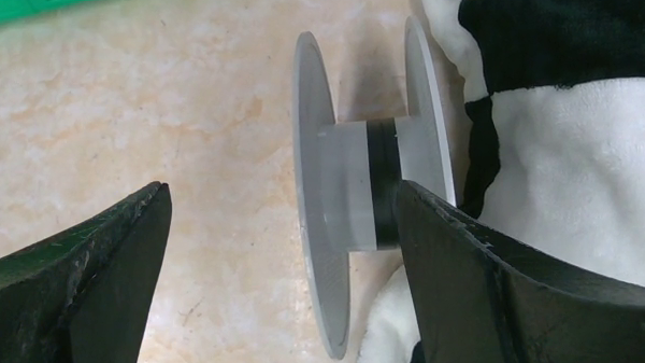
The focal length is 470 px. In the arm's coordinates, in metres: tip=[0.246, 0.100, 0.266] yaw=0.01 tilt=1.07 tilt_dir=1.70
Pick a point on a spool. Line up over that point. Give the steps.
Spool: at (356, 156)
Going straight down, the gripper lands at: (326, 199)
Error right in the image ≈ 0.016 m
Error up in the image ≈ 0.024 m
Image right, in the arm's axes = (cos(yaw), sin(yaw)) = (cos(0.01), sin(0.01)) = (1.000, 0.010)
Image up, in the arm's axes = (-sin(yaw), cos(yaw)) = (-0.010, 1.000)
Move = error right * image right + error up * image up = 0.016 * (1.000, 0.010) + 0.024 * (-0.010, 1.000) = (0.016, 0.024) m
New position = tip + move = (0.246, 0.100) + (0.016, 0.024) = (0.262, 0.124) m
Length of the move = sqrt(0.016^2 + 0.024^2) = 0.029 m
Already lined up (within 0.02 m)? 0.029 >= 0.02, so no
